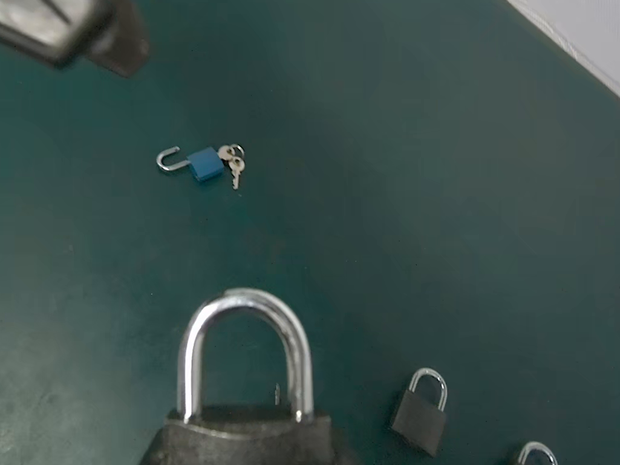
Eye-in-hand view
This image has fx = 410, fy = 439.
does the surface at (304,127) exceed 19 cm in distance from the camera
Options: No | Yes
Yes
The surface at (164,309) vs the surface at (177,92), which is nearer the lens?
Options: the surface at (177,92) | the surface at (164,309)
the surface at (164,309)
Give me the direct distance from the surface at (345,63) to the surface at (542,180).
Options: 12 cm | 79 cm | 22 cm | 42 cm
22 cm
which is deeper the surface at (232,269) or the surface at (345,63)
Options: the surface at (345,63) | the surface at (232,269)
the surface at (345,63)
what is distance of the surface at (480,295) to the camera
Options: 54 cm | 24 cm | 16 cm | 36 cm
36 cm
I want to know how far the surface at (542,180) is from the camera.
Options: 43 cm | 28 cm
43 cm
